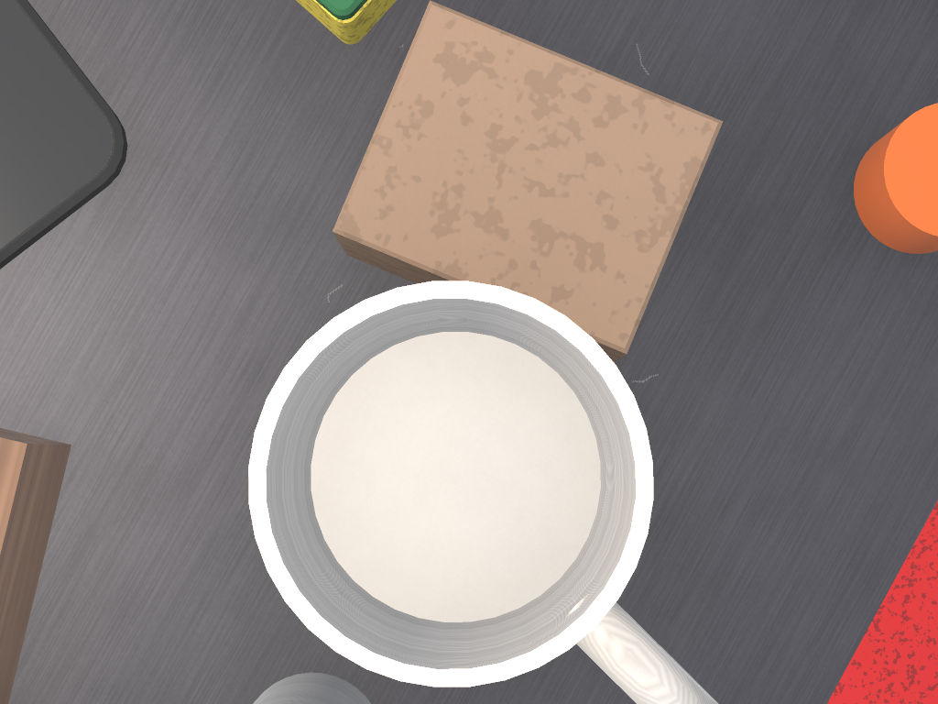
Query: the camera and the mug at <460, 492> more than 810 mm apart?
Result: No
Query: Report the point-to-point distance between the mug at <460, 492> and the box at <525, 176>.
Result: 77 mm
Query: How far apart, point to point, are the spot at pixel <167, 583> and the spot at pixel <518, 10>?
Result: 145 mm
